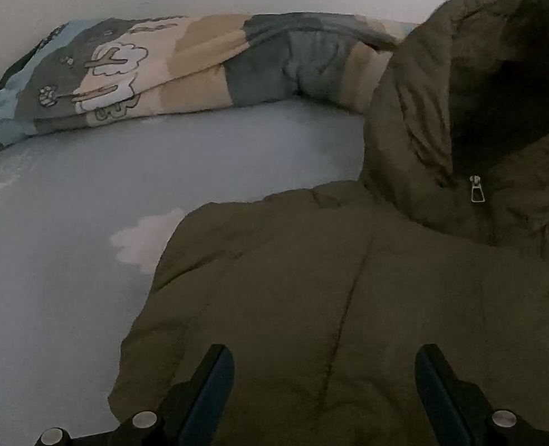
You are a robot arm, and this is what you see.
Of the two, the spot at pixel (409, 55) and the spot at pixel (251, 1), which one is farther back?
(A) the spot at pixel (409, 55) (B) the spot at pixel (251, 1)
(B) the spot at pixel (251, 1)
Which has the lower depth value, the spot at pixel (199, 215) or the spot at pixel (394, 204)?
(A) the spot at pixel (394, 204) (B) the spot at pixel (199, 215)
(B) the spot at pixel (199, 215)
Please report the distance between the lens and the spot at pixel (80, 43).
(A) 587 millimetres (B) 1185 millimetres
(A) 587 millimetres
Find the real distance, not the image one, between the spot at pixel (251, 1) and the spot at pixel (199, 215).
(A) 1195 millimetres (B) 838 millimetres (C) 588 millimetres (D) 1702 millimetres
(B) 838 millimetres
